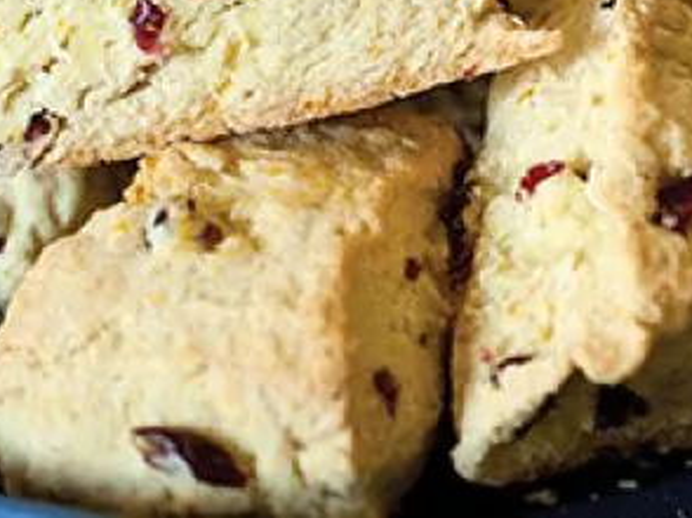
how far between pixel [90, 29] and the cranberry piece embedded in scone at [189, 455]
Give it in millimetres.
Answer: 66 millimetres
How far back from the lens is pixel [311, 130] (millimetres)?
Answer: 441 millimetres
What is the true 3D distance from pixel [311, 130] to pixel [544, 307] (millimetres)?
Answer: 48 millimetres
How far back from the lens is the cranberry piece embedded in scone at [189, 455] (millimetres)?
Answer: 402 millimetres
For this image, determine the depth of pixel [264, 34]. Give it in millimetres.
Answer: 434 millimetres
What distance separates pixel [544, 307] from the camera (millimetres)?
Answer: 416 millimetres
